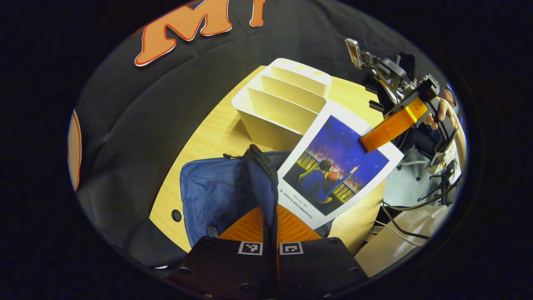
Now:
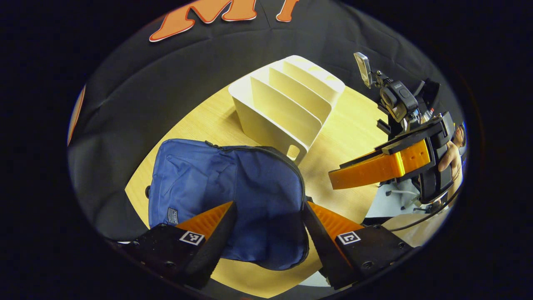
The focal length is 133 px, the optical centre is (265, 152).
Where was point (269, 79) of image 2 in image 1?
[263, 86]
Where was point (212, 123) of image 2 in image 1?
[219, 138]
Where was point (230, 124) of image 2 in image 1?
[237, 136]
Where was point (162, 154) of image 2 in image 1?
[184, 178]
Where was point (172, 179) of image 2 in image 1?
[202, 198]
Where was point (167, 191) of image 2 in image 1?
[201, 211]
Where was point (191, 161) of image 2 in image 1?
[215, 176]
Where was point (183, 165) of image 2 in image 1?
[209, 183]
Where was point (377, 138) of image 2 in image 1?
[372, 118]
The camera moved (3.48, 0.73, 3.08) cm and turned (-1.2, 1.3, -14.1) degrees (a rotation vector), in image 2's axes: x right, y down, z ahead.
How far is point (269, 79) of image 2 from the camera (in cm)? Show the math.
In image 1: (263, 86)
Lens distortion: too large to triangulate
Depth by eye: about 38.1 cm
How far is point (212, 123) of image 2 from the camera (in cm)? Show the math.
In image 1: (219, 138)
Lens distortion: too large to triangulate
Depth by eye: about 45.4 cm
